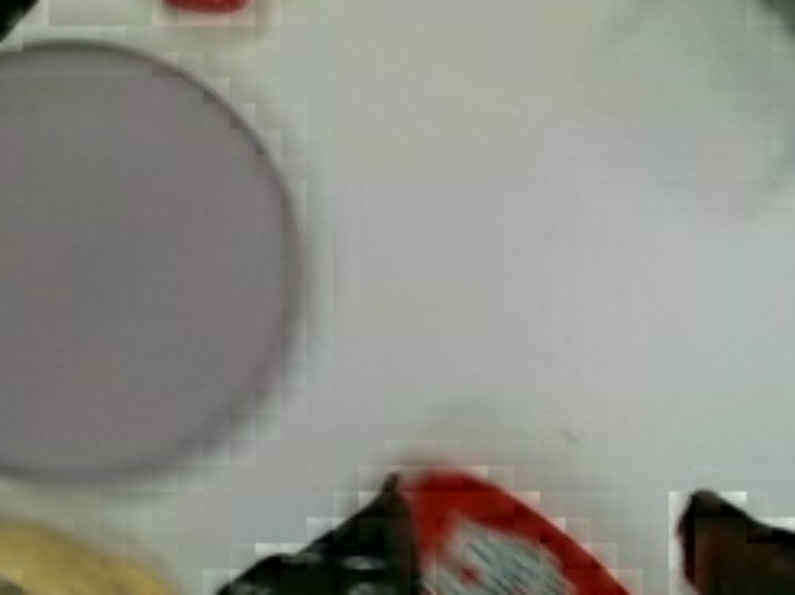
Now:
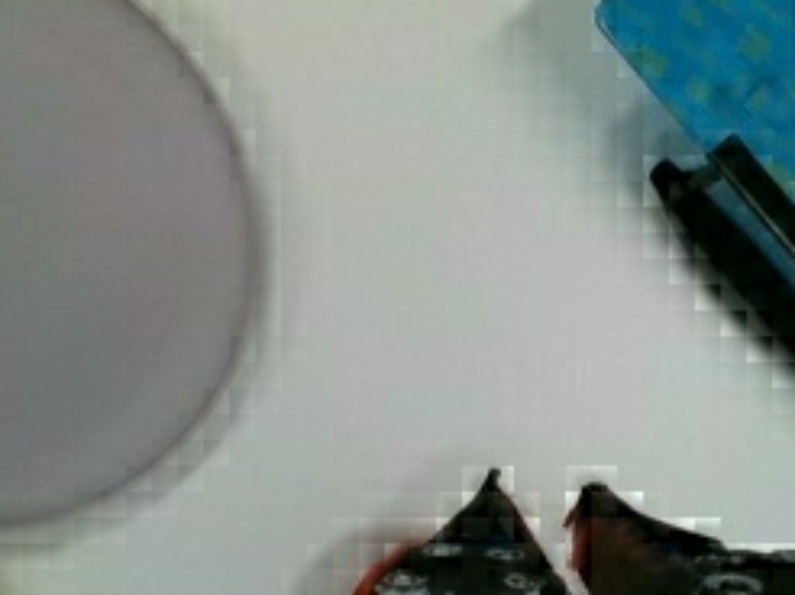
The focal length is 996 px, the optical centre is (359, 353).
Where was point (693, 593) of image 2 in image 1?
on the gripper
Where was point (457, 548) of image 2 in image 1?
on the gripper
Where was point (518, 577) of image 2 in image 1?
on the gripper
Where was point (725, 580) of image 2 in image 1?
on the gripper
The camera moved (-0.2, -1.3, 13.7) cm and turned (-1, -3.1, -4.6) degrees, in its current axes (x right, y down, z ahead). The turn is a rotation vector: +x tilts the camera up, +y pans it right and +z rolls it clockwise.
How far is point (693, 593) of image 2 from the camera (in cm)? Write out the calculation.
Same point in image 1: it moves with the camera, so can't triangulate
Depth ~ 12.9 cm
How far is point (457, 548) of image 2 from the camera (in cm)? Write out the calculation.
Same point in image 1: it moves with the camera, so can't triangulate
Depth ~ 13.9 cm
